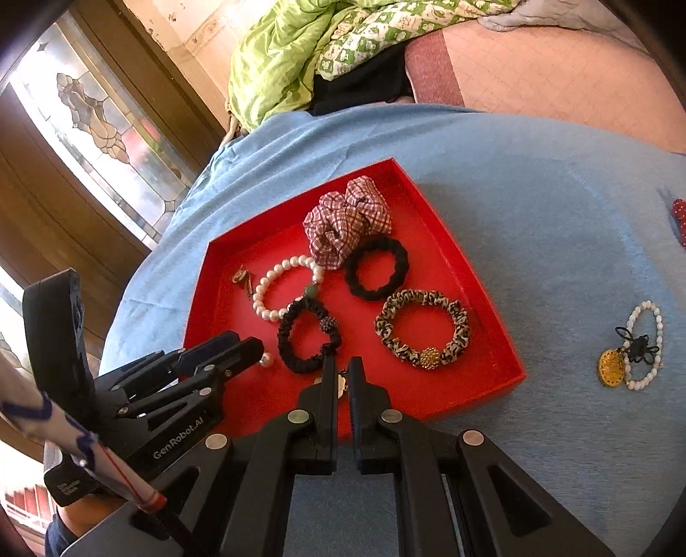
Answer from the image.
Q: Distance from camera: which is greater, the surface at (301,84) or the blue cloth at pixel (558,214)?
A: My answer is the surface at (301,84).
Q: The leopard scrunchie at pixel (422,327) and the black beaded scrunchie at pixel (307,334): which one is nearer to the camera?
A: The closer one is the leopard scrunchie.
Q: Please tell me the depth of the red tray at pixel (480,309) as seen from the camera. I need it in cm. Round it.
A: Looks like 14 centimeters.
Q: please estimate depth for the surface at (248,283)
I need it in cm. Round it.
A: The camera is 26 centimeters from the surface at (248,283).
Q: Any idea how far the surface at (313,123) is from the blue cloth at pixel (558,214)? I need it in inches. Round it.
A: Best guess: 16 inches.
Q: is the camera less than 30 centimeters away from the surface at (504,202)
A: yep
